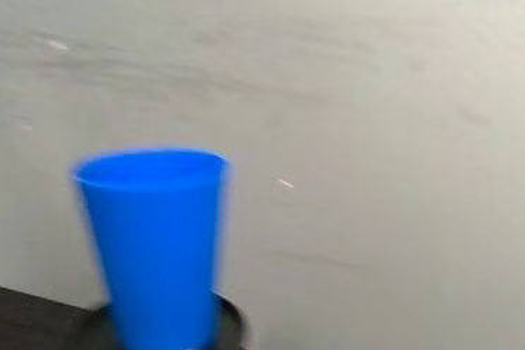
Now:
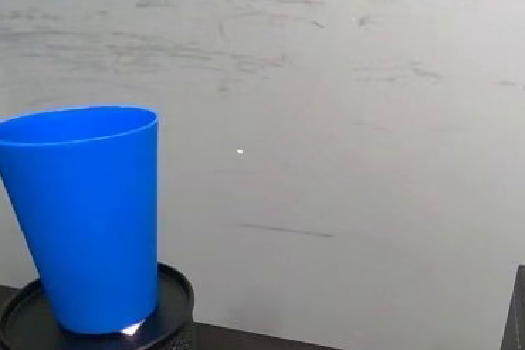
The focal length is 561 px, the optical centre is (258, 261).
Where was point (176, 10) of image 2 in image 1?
[232, 47]
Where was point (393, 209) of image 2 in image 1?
[434, 246]
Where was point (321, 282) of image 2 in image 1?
[358, 314]
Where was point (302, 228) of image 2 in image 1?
[342, 261]
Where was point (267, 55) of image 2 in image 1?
[317, 93]
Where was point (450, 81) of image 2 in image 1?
[496, 126]
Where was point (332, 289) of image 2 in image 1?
[369, 322]
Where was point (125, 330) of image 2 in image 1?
out of view
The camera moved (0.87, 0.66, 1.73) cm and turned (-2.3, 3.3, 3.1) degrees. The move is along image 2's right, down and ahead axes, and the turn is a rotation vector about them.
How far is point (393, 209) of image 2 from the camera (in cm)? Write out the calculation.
Match in image 1: (434, 246)
Lens distortion: small
Without the rotation = (434, 246) rotated by (2.3, -3.3, -3.1) degrees = (398, 215)
Parallax in y = 215 − 209 = 6 px, too small to triangulate
Estimated depth ≈ 59.0 cm
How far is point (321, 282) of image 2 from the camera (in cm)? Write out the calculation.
Match in image 1: (358, 314)
Lens distortion: small
Without the rotation = (358, 314) rotated by (2.3, -3.3, -3.1) degrees = (327, 286)
Parallax in x = 327 − 321 = 6 px, too small to triangulate
Estimated depth ≈ 66.7 cm
